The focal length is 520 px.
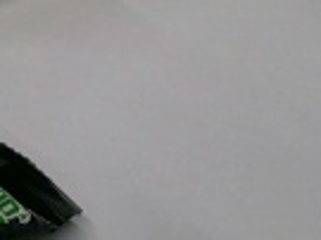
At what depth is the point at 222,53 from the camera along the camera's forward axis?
290mm

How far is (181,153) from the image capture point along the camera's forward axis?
221mm

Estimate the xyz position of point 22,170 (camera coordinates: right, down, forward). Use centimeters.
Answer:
(-4.8, 1.7, 17.5)

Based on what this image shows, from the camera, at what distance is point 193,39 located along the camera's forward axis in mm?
294

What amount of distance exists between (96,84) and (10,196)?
10.2 centimetres

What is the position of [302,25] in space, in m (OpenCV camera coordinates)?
(0.086, -0.059, 0.332)

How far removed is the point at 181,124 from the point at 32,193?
8.9cm

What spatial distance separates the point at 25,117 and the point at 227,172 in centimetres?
8.8

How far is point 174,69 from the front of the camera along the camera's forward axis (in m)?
0.267

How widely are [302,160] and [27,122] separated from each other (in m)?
0.121

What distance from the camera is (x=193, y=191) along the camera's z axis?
0.206 meters

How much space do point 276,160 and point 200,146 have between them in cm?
3.3

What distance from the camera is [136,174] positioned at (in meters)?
0.207

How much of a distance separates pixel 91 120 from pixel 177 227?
0.207 feet

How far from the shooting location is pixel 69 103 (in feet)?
0.756

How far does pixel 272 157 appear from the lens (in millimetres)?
232

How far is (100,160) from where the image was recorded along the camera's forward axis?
208mm

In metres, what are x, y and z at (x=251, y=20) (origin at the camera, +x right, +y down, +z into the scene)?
(0.054, -0.061, 0.325)
